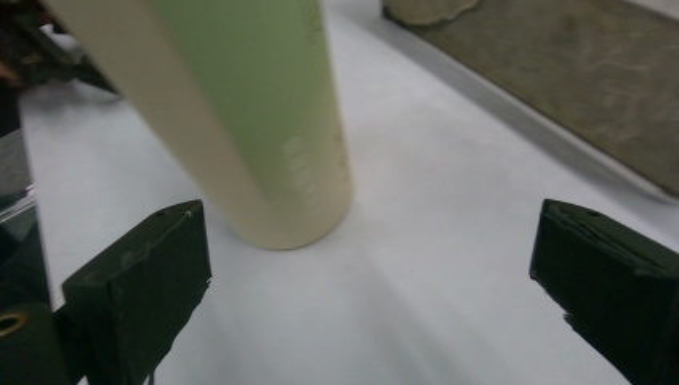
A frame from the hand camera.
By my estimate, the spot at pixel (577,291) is eight centimetres from the camera.
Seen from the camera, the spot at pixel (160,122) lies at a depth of twelve centimetres.
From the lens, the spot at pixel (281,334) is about seventeen centimetres away.
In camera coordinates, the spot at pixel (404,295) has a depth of seventeen centimetres.
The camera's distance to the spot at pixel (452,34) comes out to twenty-four centimetres.
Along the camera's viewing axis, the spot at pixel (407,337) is sixteen centimetres out.
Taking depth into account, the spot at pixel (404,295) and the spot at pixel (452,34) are eighteen centimetres apart.
